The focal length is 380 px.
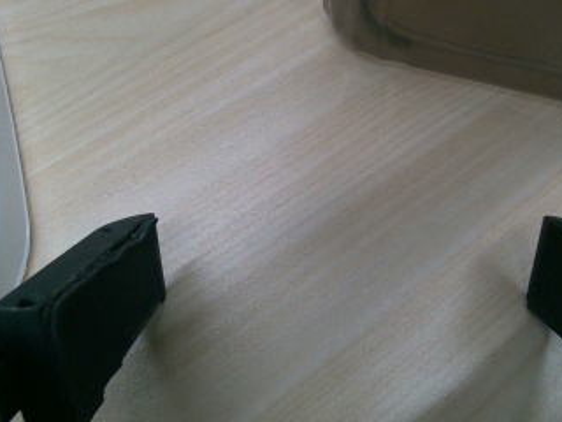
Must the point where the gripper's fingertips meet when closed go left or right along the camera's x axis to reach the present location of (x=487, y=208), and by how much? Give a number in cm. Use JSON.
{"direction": "right", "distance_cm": 4.0}

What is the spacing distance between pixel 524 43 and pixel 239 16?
105mm

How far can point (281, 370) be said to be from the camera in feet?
0.292

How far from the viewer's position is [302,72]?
0.130m

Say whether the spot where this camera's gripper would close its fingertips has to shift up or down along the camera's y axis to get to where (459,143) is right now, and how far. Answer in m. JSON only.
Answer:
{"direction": "up", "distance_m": 0.027}

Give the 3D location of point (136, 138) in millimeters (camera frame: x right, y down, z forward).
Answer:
(-45, -23, 122)

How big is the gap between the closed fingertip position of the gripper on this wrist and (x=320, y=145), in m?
0.028

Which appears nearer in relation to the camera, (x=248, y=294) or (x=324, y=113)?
(x=248, y=294)

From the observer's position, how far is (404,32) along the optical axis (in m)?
0.136

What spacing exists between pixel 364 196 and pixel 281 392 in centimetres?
5.6

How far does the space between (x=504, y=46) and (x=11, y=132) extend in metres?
0.169

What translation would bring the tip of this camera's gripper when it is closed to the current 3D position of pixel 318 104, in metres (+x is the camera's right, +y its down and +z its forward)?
(-0.007, -0.041, 0.012)

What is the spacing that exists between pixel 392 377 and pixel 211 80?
0.107 metres

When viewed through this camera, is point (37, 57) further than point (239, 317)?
Yes

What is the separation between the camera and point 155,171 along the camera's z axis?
116 mm

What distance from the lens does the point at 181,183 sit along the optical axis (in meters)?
0.114

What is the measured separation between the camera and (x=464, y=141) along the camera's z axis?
0.374 feet

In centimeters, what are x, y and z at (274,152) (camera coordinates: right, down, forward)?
(-0.2, -1.8, 11.7)

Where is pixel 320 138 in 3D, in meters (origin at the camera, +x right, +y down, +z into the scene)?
(0.012, -0.023, 0.118)

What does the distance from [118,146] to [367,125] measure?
78mm

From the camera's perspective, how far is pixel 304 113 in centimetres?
12.2

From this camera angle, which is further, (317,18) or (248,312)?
(317,18)

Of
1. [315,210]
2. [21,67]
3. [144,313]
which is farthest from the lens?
[21,67]

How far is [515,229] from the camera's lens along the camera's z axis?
0.329ft

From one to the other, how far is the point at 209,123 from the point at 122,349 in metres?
0.073

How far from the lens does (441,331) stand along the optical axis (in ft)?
0.296

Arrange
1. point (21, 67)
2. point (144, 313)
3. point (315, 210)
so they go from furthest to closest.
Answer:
point (21, 67)
point (315, 210)
point (144, 313)
